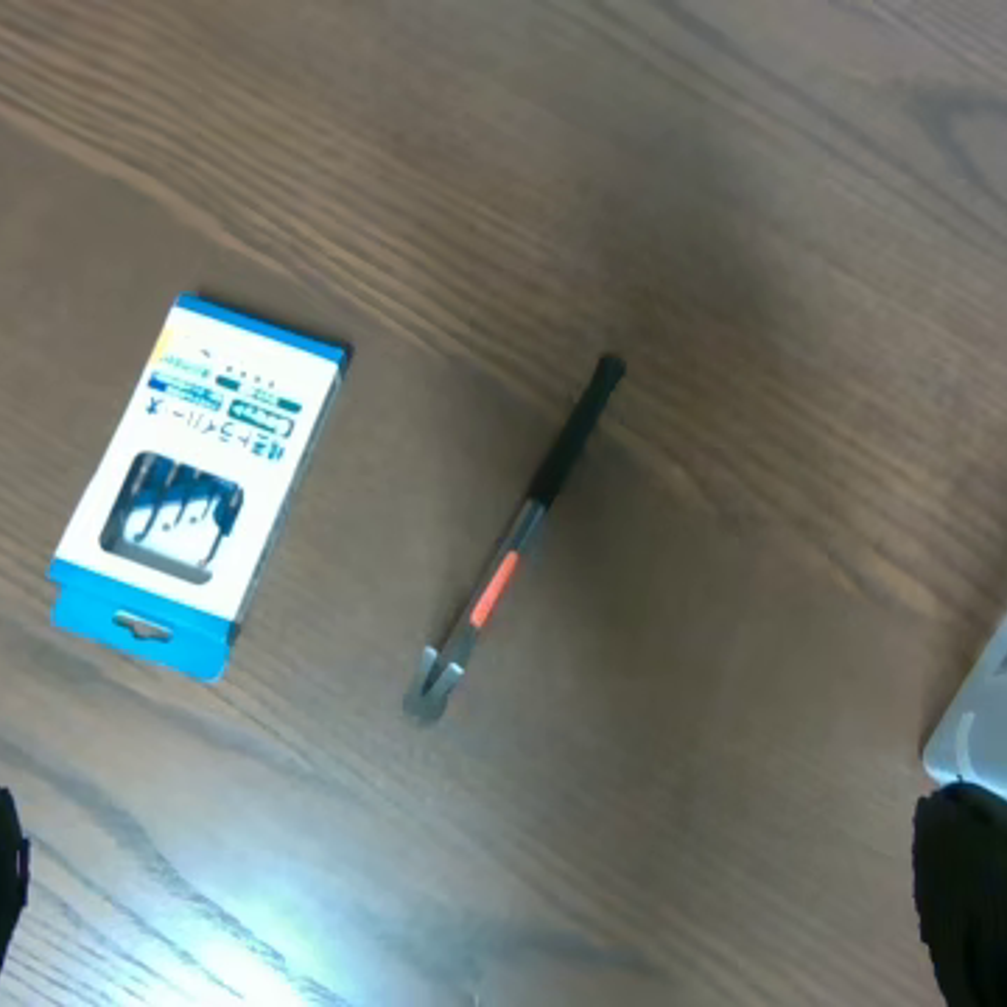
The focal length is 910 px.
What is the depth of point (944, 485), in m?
0.423
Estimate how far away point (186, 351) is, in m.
0.388
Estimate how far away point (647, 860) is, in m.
0.376
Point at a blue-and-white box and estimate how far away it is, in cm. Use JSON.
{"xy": [174, 527], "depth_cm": 37.7}
